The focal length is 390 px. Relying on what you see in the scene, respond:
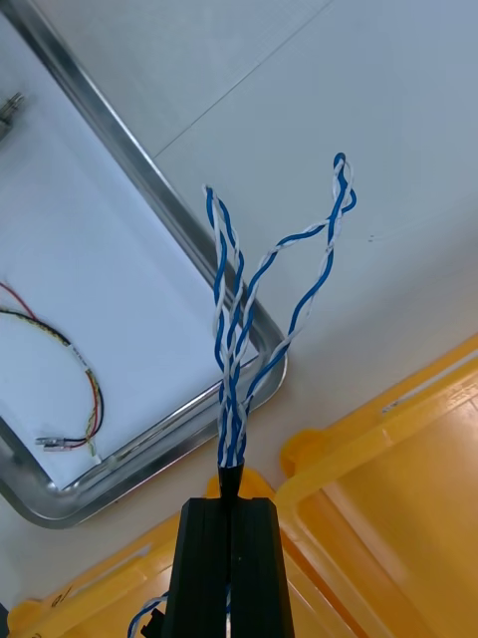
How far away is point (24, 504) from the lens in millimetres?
310

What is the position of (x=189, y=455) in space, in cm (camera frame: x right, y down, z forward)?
(-3.4, 11.2, 32.3)

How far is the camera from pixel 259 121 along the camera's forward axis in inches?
10.57

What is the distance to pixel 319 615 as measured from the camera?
0.871ft

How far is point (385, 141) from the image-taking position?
0.264m

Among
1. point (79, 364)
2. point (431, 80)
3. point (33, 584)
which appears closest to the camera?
point (431, 80)

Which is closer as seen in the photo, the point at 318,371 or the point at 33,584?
the point at 318,371

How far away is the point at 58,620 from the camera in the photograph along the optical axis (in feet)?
0.938

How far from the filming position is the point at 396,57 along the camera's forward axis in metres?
0.254

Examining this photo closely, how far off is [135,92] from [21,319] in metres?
0.191

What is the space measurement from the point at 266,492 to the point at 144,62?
0.328 m

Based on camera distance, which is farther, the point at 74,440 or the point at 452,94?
the point at 74,440

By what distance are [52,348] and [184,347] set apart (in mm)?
107

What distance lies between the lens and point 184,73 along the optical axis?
0.874ft

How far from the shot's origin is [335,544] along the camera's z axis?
274 mm

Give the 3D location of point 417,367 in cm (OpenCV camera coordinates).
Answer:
(14.0, 3.6, 29.3)

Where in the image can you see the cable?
(232, 419)

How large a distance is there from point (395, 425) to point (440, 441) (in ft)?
0.320
